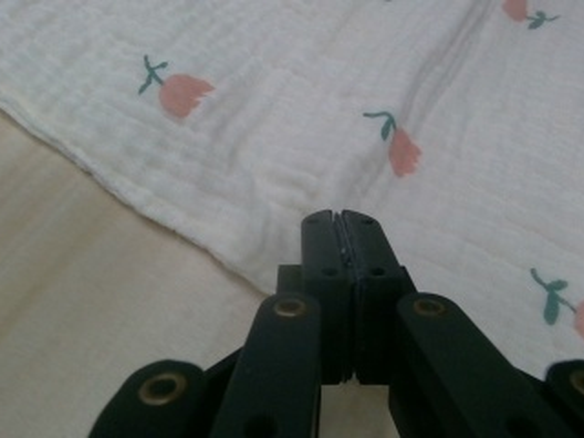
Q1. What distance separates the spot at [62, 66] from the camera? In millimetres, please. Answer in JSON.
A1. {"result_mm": 162}

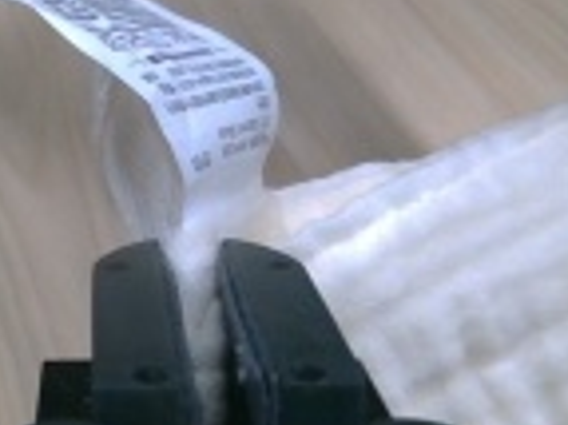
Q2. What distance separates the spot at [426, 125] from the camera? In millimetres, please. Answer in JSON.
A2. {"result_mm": 239}

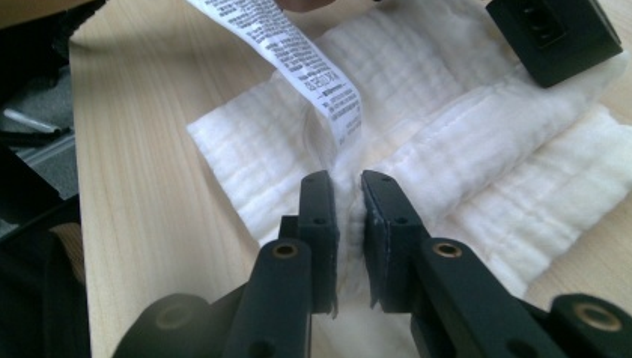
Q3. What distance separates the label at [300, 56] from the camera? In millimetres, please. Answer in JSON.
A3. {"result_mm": 127}

